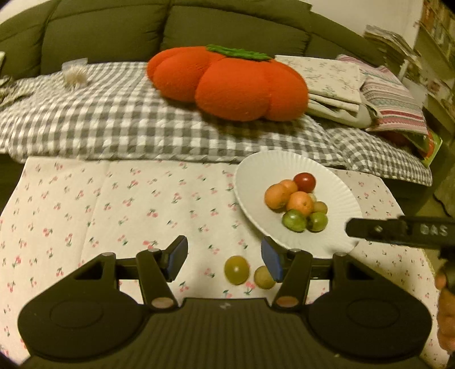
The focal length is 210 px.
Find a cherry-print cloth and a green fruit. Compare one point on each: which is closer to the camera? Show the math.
Cherry-print cloth: pixel (68, 212), depth ≈ 23.9 cm
Green fruit: pixel (294, 220), depth ≈ 26.6 cm
Depths: 23.9 < 26.6
Answer: cherry-print cloth
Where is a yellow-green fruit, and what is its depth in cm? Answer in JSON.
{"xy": [264, 281], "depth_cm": 21.6}
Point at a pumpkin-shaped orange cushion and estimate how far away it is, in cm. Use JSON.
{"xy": [233, 88], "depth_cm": 31.3}
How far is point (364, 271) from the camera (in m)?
0.069
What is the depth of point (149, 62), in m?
0.381
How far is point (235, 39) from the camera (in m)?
0.657
